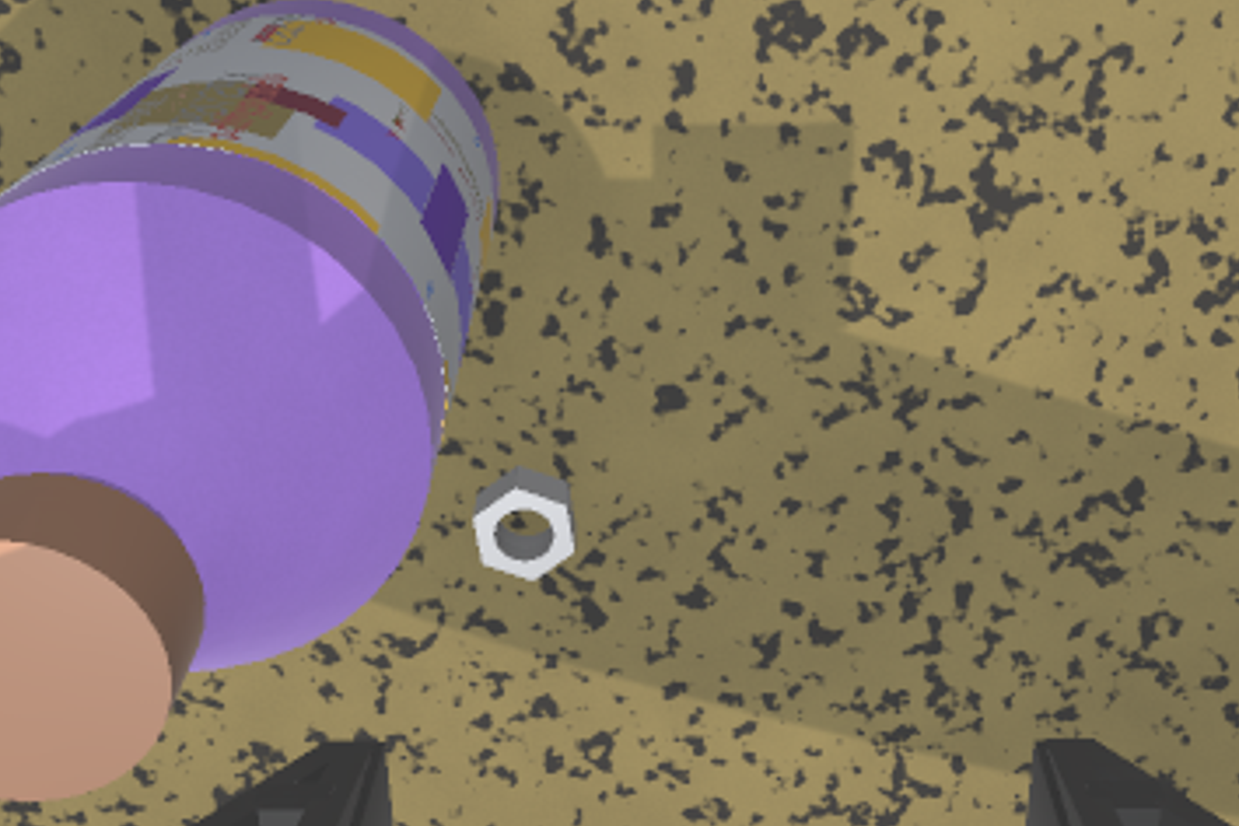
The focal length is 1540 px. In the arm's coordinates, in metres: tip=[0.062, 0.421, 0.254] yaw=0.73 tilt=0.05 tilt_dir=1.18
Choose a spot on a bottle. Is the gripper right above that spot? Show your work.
Bottle: pixel (173, 397)
Where the gripper would land: (668, 224)
Offset right in the image ≈ -0.057 m
Offset up in the image ≈ 0.028 m, after correcting for the viewing angle (in raw pixels, the point is below the landing spot)
Image right, in the arm's axes = (cos(yaw), sin(yaw)) = (cos(0.73), sin(0.73)) = (0.745, 0.667)
Image up, in the arm's axes = (-sin(yaw), cos(yaw)) = (-0.667, 0.745)
Move = offset right × image right + offset up × image up = -0.057 × (0.745, 0.667) + 0.028 × (-0.667, 0.745) = (-0.061, -0.017) m
New position = tip + move = (0.062, 0.421) + (-0.061, -0.017) = (0.001, 0.404) m
Length of the move = √((-0.061)² + (-0.017)²) = 0.063 m
Lined up (within 0.02 m)? 0.063 ≥ 0.02, so no
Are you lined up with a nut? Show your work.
Nut: pixel (512, 544)
Where the gripper would land: (668, 224)
Offset right in the image ≈ -0.034 m
Offset up in the image ≈ -0.068 m
Image right, in the arm's axes = (cos(yaw), sin(yaw)) = (cos(0.73), sin(0.73)) = (0.745, 0.667)
Image up, in the arm's axes = (-sin(yaw), cos(yaw)) = (-0.667, 0.745)
Move = offset right × image right + offset up × image up = -0.034 × (0.745, 0.667) + (-0.068) × (-0.667, 0.745) = (0.020, -0.073) m
New position = tip + move = (0.062, 0.421) + (0.020, -0.073) = (0.082, 0.348) m
Length of the move = √(0.020² + (-0.073)²) = 0.076 m
Lined up (within 0.02 m)? 0.076 ≥ 0.02, so no
